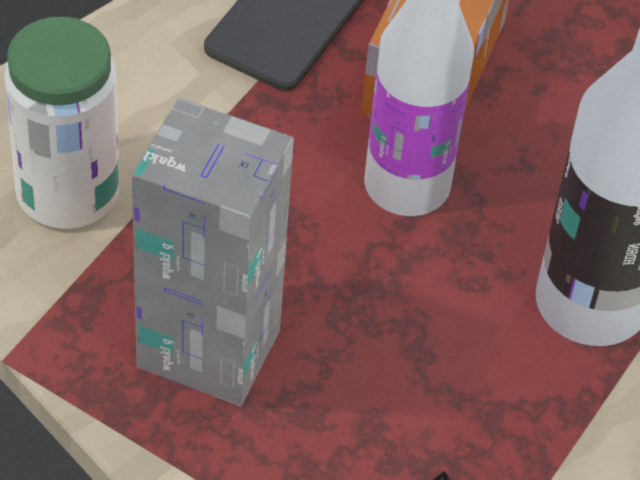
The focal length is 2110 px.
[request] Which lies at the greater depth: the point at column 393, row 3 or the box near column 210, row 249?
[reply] The point at column 393, row 3.
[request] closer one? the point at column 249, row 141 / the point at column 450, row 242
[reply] The point at column 249, row 141.
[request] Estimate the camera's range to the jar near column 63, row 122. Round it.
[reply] 4 ft.
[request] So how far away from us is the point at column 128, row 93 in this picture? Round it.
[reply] 5 ft.
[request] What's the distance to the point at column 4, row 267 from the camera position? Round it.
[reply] 5 ft.
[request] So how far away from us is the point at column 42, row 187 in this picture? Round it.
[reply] 5 ft.
